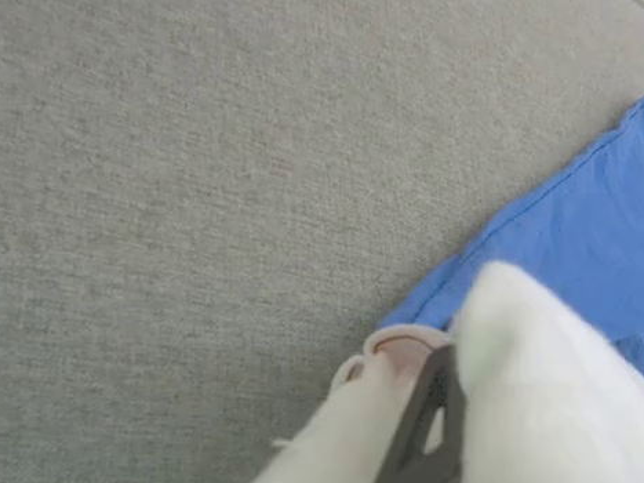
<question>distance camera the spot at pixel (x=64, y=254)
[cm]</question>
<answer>approx. 16.1 cm</answer>
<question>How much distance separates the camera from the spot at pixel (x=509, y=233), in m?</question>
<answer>approx. 0.236 m</answer>
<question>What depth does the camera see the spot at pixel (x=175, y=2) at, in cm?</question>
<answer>approx. 20.9 cm</answer>
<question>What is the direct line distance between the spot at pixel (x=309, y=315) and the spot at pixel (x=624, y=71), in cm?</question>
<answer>approx. 28.7 cm</answer>
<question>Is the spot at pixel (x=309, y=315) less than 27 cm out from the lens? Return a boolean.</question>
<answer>true</answer>
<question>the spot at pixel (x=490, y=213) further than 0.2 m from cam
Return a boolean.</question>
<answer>true</answer>
